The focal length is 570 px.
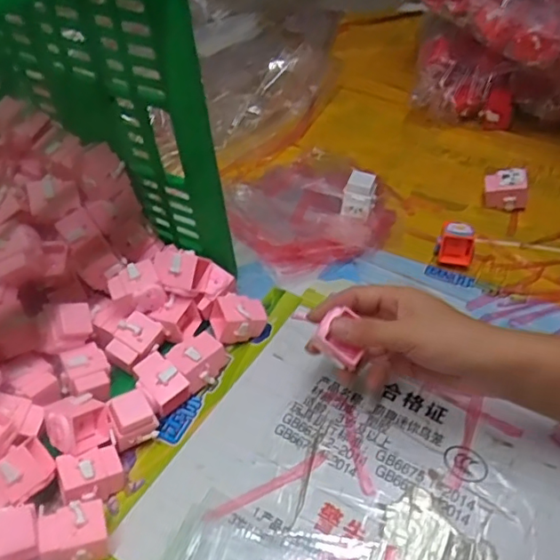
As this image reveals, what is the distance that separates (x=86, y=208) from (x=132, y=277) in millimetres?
85

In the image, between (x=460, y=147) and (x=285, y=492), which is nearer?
(x=285, y=492)

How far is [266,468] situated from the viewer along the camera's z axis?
1.513 feet

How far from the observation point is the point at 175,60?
0.413 metres

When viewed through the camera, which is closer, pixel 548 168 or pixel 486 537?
pixel 486 537

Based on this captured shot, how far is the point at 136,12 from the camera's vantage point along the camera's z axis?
0.398m

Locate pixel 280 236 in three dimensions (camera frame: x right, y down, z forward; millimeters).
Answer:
(0, -48, 620)

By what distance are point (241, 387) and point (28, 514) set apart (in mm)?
197

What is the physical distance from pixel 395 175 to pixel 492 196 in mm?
115

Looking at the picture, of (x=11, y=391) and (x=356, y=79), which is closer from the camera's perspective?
(x=11, y=391)

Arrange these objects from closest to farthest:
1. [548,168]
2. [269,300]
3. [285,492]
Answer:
[285,492], [269,300], [548,168]

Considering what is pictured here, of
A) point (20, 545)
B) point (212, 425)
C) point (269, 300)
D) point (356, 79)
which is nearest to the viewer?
point (20, 545)

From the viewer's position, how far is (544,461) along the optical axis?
17.77 inches

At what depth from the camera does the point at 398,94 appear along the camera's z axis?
33.24 inches

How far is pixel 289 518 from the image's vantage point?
43.2 centimetres

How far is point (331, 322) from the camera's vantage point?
420mm

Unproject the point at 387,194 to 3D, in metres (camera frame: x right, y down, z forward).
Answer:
(0.130, -0.104, 0.686)

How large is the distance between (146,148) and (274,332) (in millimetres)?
212

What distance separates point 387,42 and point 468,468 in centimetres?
73.0

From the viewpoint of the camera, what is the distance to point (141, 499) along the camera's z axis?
0.450 m

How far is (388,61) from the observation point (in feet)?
2.956

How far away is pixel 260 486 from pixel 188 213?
0.253 meters

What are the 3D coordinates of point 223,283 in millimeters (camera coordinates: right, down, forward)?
(-54, 3, 539)
